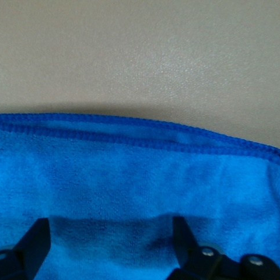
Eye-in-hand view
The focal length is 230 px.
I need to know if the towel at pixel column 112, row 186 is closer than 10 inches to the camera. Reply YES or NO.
YES
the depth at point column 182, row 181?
I'd say 5.8 inches.
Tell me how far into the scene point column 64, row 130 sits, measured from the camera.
Point column 64, row 130 sits about 5.6 inches away.
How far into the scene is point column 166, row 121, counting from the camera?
5.7 inches.
